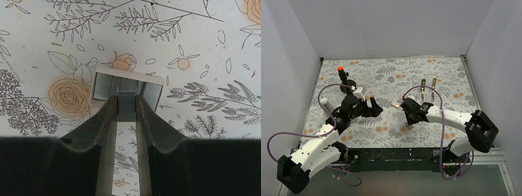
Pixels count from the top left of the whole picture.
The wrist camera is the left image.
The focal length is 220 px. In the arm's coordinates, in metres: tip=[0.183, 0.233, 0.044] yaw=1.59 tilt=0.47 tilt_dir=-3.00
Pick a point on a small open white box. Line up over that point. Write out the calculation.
Small open white box: at (103, 86)
Spot straight below the gripper: (126, 100)
Error right in the picture ~ -0.019 m
Error up in the picture ~ 0.001 m
Picture right, in the arm's axes = (cos(yaw), sin(yaw)) = (cos(1.59), sin(1.59)) = (-0.019, 1.000)
Picture up, in the arm's axes = (-sin(yaw), cos(yaw)) = (-1.000, -0.019)
Move = error right * picture right + error up * picture up = -0.019 * (-0.019, 1.000) + 0.001 * (-1.000, -0.019) = (-0.001, -0.019) m
Target = tip + move = (0.183, 0.233) + (-0.001, -0.019) = (0.182, 0.214) m
Distance to move = sqrt((-0.001)**2 + (-0.019)**2) = 0.019 m
Lined up to begin with (within 0.02 m)? 0.019 < 0.02, so yes
